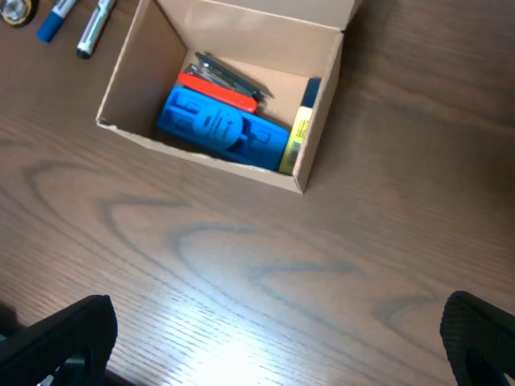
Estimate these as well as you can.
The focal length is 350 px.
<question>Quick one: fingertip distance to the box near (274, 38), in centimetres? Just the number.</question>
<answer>30.6</answer>
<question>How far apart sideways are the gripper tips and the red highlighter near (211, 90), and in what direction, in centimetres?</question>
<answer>left by 7.1</answer>
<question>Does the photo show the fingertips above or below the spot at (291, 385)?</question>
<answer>above</answer>
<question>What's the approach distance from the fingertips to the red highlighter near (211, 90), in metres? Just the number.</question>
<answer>0.322</answer>
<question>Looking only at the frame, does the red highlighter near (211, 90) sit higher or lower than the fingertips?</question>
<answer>higher</answer>
